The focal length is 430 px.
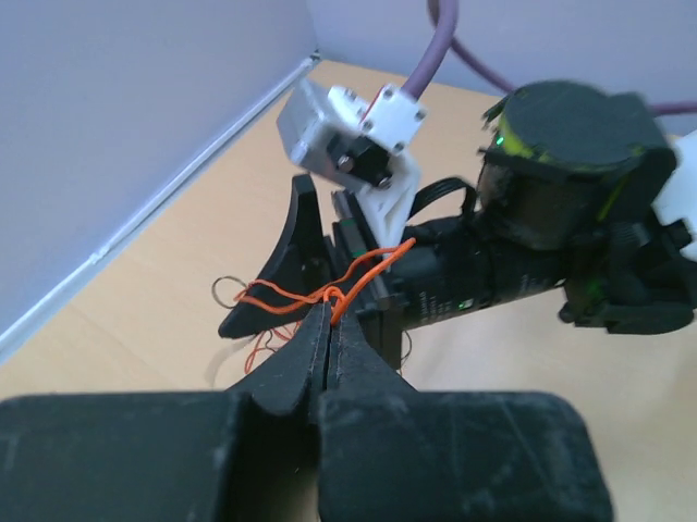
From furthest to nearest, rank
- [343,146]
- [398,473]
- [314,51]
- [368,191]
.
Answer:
[314,51] → [368,191] → [343,146] → [398,473]

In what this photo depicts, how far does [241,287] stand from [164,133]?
0.942ft

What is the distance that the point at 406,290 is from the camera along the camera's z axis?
0.208m

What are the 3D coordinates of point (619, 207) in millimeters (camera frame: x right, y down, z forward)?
(120, -27, 189)

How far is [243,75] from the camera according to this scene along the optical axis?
0.714m

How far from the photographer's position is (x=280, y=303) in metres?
0.261

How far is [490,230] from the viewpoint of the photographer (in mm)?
213

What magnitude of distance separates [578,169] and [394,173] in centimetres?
7.1

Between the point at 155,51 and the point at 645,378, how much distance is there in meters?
0.697

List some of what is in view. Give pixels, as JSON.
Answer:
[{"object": "orange cable", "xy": [368, 264]}]

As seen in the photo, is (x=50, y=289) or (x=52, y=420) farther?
(x=50, y=289)

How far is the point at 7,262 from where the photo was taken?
0.526 metres

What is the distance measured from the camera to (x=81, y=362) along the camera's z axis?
0.507 metres

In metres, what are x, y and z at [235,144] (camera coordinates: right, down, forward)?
(-0.190, -0.202, 0.698)

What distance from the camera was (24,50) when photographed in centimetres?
45.8

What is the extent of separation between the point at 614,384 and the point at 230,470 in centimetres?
45.3

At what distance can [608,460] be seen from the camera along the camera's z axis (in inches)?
14.30

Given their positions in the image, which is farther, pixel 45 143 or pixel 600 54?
pixel 600 54
